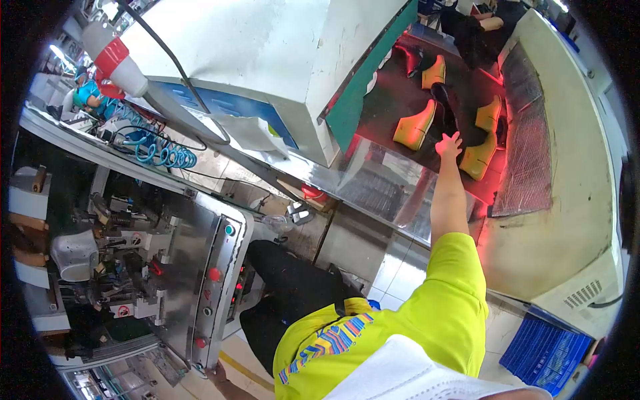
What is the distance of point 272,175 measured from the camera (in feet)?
2.775

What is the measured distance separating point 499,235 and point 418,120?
1.590 ft

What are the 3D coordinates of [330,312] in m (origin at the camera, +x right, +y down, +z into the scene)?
(0.019, 0.270, 0.459)

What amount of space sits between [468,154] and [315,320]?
742 millimetres

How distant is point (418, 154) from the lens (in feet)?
2.177

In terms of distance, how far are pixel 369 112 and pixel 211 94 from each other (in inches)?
22.71

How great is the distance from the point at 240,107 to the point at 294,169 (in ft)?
0.986

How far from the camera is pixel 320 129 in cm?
45.0

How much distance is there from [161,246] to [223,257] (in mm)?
403

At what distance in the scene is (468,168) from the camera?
1.959 ft

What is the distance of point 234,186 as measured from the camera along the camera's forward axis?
5.054 ft

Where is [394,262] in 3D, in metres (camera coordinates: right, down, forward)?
(0.491, 0.406, 1.310)

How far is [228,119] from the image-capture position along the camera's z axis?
572 millimetres

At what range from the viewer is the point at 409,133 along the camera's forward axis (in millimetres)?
649

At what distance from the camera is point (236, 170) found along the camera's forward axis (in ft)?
5.555

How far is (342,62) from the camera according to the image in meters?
0.362

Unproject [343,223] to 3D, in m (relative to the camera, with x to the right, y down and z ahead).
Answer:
(0.140, 0.134, 1.361)

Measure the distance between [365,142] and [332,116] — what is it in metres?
0.575
